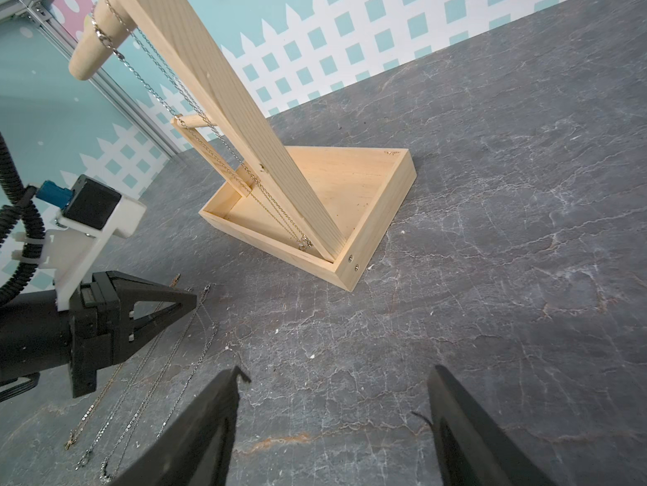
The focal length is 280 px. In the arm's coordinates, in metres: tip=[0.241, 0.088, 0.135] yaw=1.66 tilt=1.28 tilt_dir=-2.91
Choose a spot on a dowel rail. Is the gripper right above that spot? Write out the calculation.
Dowel rail: pixel (88, 48)
Going straight down, the gripper lands at: (422, 456)
Offset right in the picture ≈ -0.142 m
Offset up in the picture ≈ 0.201 m
Picture right, in the arm's axes = (cos(yaw), sin(yaw)) = (cos(1.66), sin(1.66)) = (-0.089, 0.996)
Picture up, in the arm's axes = (-sin(yaw), cos(yaw)) = (-0.996, -0.089)
Move = offset right · picture right + offset up · picture up = -0.142 · (-0.089, 0.996) + 0.201 · (-0.996, -0.089) = (-0.188, -0.159) m
Goal = tip + move = (0.241, 0.088) + (-0.188, -0.159) = (0.053, -0.071) m
Distance to move = √((-0.188)² + (-0.159)²) = 0.246 m
Lined up (within 0.02 m)? 0.246 ≥ 0.02, so no
